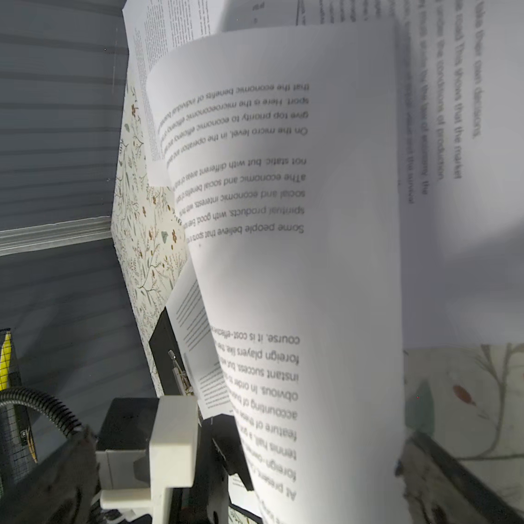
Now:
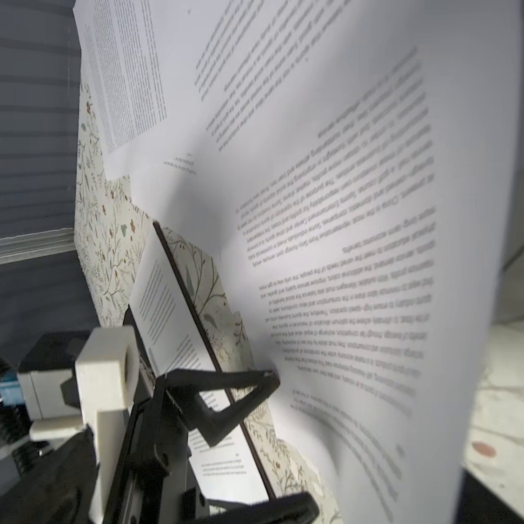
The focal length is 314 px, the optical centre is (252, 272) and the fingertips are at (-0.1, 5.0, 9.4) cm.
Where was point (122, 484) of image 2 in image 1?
out of view
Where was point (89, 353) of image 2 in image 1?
[161, 434]
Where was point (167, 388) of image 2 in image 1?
[213, 436]
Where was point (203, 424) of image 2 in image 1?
[242, 470]
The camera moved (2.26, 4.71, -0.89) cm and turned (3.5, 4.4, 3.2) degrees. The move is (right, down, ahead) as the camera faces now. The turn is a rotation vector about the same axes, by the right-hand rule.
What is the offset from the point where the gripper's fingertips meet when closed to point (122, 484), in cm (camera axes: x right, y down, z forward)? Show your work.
Same point in image 1: out of view, so can't triangulate
Depth by eye ≈ 17.1 cm
Right of the camera ≈ -7.1 cm
Down from the camera ≈ 10.9 cm
Offset = (right, down, depth) − fingertips = (-7.1, 10.9, 17.1) − (-0.1, 5.0, 9.4) = (-7.0, 5.9, 7.7) cm
Between the fingers? no
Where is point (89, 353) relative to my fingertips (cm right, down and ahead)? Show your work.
Same point in image 1: (161, 434)
Lens distortion: small
Corrected for the turn = (161, 434) rotated by (-3.5, -4.4, -3.2) degrees = (141, 470)
Disparity in y = 470 − 353 = 117 px
Pixels from centre = 470 − 272 = 198 px
Depth = (focal length × move down − pixels from centre × move ahead) / disparity = (314 × 4.71 − 198 × (-0.89)) / 117 = (1478.94 − (-176.22)) / 117 = 1655.16 / 117 = 14.1 cm
Right of the camera ≈ -7.2 cm
Down from the camera ≈ 3.4 cm
Offset = (right, down, depth) − fingertips = (-7.2, 3.4, 14.1) − (-0.1, 5.0, 9.4) = (-7.1, -1.6, 4.7) cm
Between the fingers? no
